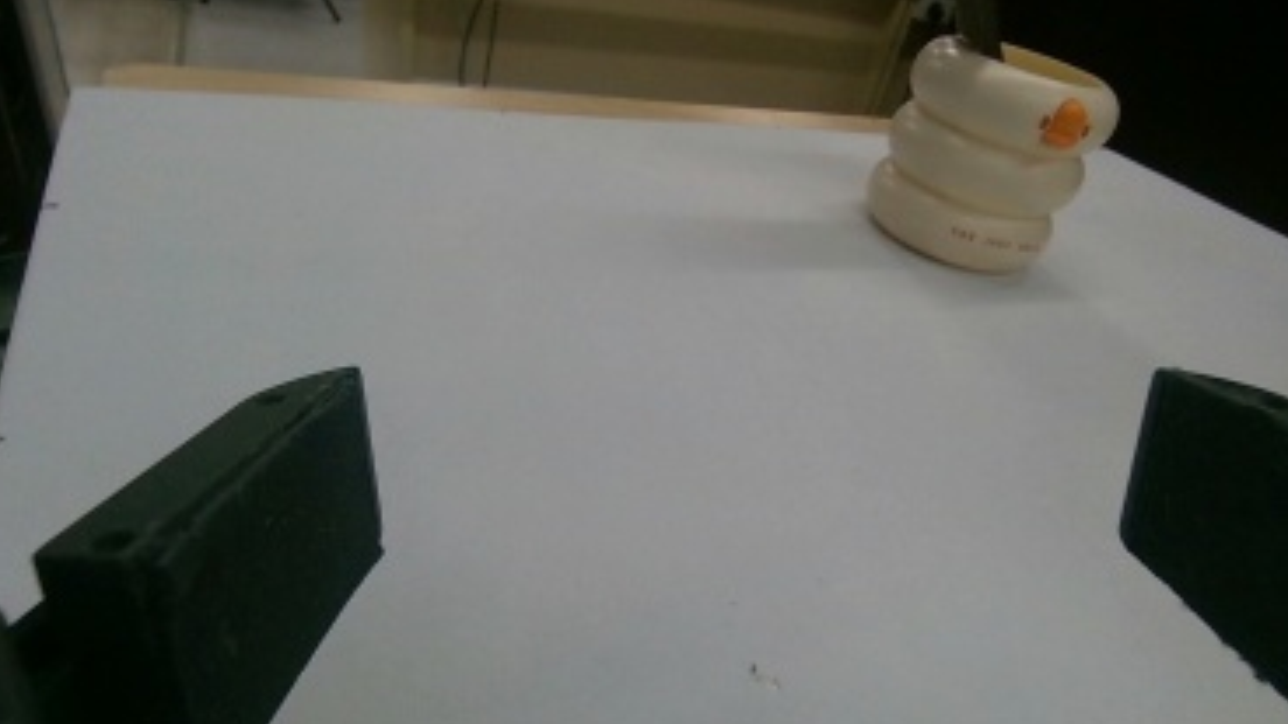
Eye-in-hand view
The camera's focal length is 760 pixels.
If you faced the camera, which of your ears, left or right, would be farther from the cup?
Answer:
Right.
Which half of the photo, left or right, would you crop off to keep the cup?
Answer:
Left.
